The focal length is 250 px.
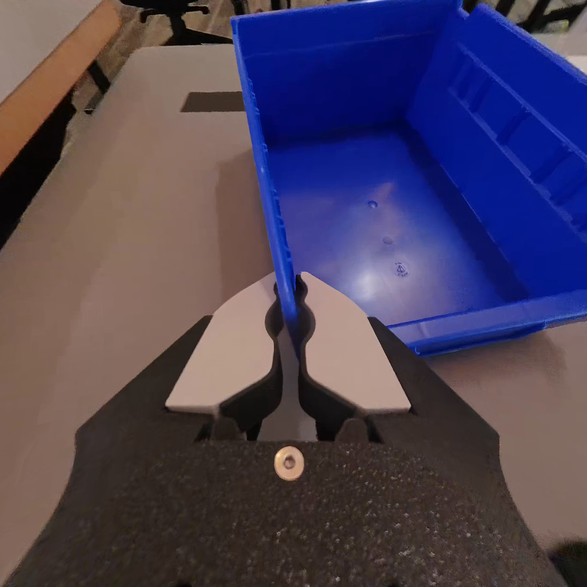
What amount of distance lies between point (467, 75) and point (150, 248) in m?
0.333

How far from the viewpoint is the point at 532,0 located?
6.932ft

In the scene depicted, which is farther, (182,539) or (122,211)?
(122,211)

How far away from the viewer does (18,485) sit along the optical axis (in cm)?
15.7

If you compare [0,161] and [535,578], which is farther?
[0,161]

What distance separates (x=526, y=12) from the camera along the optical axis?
2.017 metres

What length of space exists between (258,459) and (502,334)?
177 millimetres

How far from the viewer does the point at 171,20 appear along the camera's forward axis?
149.1 cm

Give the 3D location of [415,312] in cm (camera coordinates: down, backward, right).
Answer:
(1.6, -19.7, 9.8)

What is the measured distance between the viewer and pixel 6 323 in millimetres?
207

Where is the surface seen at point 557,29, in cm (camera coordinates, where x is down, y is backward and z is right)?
(-196.4, -183.0, 196.4)

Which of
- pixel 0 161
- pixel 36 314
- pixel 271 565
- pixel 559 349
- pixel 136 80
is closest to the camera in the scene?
pixel 271 565

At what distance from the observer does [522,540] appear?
43 mm

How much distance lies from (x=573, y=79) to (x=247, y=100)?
0.211 metres

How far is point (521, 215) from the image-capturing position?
0.196 metres

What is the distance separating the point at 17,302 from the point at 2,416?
0.095 meters

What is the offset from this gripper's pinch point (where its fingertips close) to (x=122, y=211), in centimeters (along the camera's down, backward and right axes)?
(-7.7, -11.5, -17.8)

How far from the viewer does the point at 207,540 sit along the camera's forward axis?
0.039m

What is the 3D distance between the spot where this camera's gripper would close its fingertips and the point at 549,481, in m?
0.197

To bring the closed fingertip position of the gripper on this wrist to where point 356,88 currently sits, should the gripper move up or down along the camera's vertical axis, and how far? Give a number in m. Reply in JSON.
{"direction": "up", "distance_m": 0.212}

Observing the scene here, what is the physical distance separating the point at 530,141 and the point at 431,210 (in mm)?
78

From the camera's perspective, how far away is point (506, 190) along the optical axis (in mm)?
204

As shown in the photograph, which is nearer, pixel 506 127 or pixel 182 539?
pixel 182 539

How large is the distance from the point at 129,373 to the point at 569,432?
0.995ft

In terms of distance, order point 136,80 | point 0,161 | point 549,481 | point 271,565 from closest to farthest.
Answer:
point 271,565 < point 549,481 < point 0,161 < point 136,80

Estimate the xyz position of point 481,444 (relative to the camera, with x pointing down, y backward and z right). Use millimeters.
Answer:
(35, -56, 43)

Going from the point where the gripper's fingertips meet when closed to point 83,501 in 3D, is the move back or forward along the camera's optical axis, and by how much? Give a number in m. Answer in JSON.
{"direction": "back", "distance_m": 0.097}
